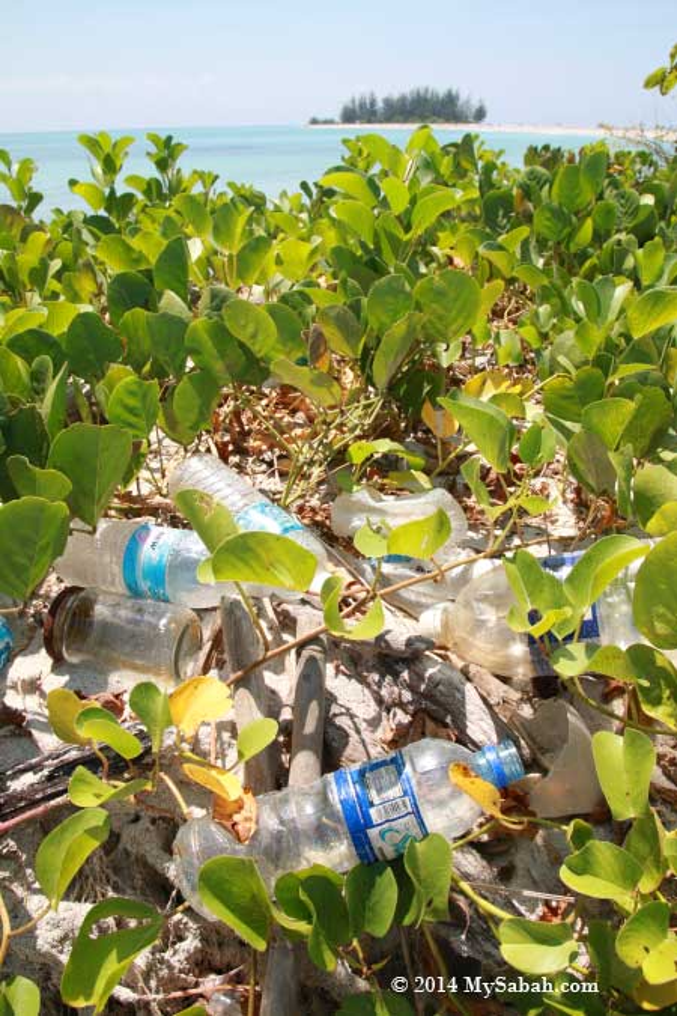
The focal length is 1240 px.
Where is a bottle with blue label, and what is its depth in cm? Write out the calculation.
Location: (352, 813)
Edge pixels: (175, 867), (521, 762)
Size in the image = sqrt((521 - 175)^2 + (867 - 762)^2) = 362 px
Physical size ≈ 21.1 cm
Depth = focal length * physical size / size in the image = 1240 * 21.1 / 362 = 72.3 cm
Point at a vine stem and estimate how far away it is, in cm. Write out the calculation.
Location: (366, 599)
Edge pixels: (224, 681), (543, 536)
Size in the image = sqrt((543 - 224)^2 + (681 - 536)^2) = 350 px
Physical size ≈ 20.7 cm
Depth = focal length * physical size / size in the image = 1240 * 20.7 / 350 = 73.3 cm
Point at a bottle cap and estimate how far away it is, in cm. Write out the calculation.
Location: (54, 622)
Edge pixels: (50, 655), (66, 586)
Size in the image = sqrt((66 - 50)^2 + (655 - 586)^2) = 71 px
Physical size ≈ 4.8 cm
Depth = focal length * physical size / size in the image = 1240 * 4.8 / 71 = 83.8 cm
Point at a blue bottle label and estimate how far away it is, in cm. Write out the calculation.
Location: (585, 625)
Edge pixels: (551, 673), (570, 554)
Size in the image = sqrt((570 - 551)^2 + (673 - 554)^2) = 121 px
Physical size ≈ 8.4 cm
Depth = focal length * physical size / size in the image = 1240 * 8.4 / 121 = 86.1 cm
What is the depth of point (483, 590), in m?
0.864
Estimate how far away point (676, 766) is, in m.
0.787
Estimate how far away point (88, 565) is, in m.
0.914
